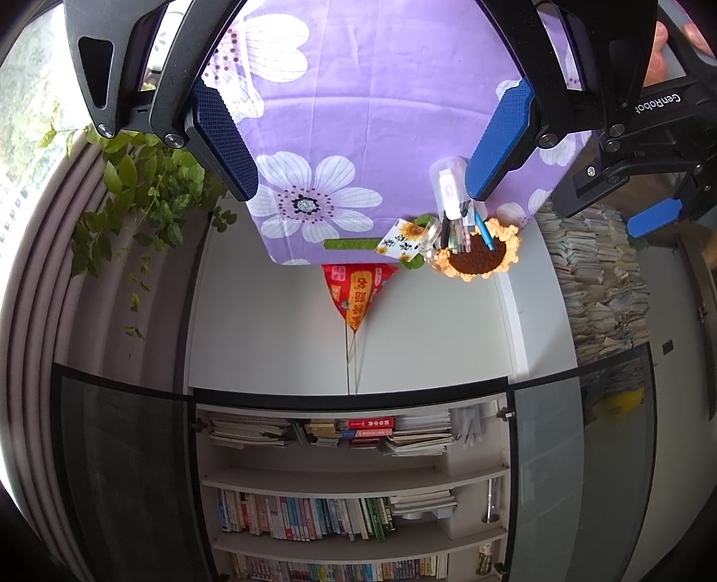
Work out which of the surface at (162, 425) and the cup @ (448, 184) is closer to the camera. The cup @ (448, 184), I think.
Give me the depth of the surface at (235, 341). Close to 798 mm.
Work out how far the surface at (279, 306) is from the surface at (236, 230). Looks like 370 mm.
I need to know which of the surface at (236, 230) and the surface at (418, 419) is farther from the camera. That's the surface at (236, 230).
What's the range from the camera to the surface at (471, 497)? Around 672 mm.
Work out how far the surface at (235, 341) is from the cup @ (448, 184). My estimate is 744 mm.
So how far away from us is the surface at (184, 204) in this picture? 501 mm.
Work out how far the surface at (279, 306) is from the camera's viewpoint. 847 mm from the camera.
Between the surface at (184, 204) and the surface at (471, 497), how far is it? Estimated: 1173 mm.
